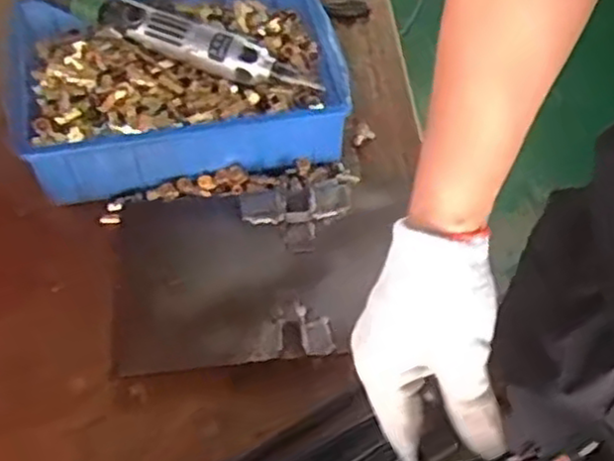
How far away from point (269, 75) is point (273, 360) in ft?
0.869

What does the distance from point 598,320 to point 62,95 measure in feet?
1.668

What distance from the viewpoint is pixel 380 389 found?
16.49 inches

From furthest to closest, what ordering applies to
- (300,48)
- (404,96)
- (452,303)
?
(404,96)
(300,48)
(452,303)

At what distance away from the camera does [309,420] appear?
0.583 metres

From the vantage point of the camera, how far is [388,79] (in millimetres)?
832

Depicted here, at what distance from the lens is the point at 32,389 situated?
609 millimetres

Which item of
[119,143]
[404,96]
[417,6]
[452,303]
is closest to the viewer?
[452,303]

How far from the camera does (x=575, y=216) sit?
586 millimetres

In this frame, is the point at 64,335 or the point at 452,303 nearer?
the point at 452,303

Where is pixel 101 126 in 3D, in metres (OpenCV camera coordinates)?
(-0.180, -0.092, 0.680)

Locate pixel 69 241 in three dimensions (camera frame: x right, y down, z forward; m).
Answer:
(-0.206, 0.010, 0.676)

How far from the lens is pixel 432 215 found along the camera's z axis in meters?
0.408

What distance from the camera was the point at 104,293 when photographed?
0.653 m

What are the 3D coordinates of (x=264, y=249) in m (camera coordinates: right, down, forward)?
(-0.036, 0.017, 0.665)

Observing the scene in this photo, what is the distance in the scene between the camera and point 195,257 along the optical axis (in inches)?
25.75

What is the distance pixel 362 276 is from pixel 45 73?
0.341m

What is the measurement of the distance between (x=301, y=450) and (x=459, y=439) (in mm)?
168

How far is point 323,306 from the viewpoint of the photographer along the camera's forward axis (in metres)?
0.634

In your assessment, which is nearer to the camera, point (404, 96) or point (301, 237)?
point (301, 237)

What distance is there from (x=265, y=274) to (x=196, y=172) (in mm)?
124

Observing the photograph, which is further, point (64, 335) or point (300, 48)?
point (300, 48)

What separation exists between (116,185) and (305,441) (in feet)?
0.975
